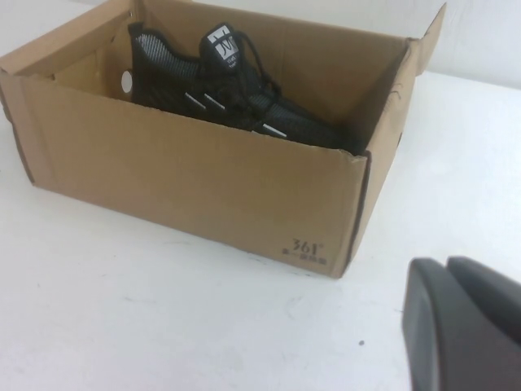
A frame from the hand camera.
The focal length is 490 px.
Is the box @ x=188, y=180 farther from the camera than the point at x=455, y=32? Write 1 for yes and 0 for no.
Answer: 0
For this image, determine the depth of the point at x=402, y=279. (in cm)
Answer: That's 38.9 cm.
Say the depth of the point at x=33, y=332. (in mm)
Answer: Somewhere near 359 mm.
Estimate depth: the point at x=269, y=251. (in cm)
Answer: 39.6 cm, roughly.
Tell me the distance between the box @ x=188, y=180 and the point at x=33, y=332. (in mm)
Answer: I'd say 157 mm.
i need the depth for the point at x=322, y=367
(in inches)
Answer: Its depth is about 13.1 in.
